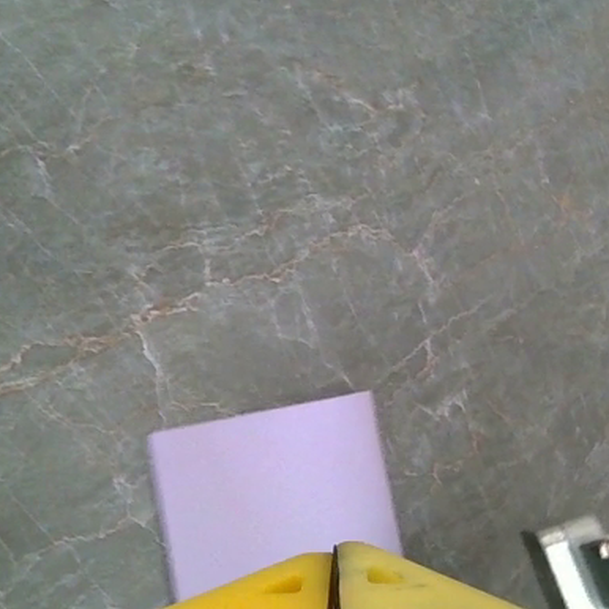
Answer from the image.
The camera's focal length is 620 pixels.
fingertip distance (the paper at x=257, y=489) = 13 centimetres
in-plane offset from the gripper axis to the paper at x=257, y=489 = left by 3 centimetres, down by 7 centimetres
